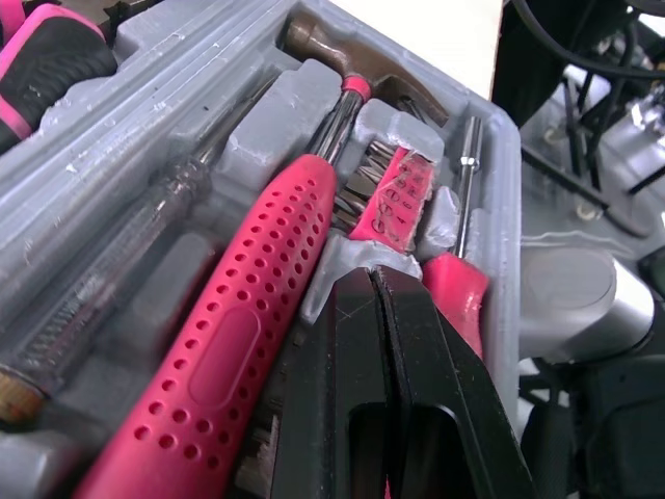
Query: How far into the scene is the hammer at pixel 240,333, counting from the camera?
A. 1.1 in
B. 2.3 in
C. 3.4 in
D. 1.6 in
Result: C.
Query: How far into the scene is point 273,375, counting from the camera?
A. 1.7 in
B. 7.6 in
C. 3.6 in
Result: C.
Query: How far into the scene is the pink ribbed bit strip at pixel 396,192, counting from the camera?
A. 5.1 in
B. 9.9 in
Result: A.
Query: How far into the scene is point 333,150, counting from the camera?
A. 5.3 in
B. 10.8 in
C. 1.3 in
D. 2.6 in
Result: A.
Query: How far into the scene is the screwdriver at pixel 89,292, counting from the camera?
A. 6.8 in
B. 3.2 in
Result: B.
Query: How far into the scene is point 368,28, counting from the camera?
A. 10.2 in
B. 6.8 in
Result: B.
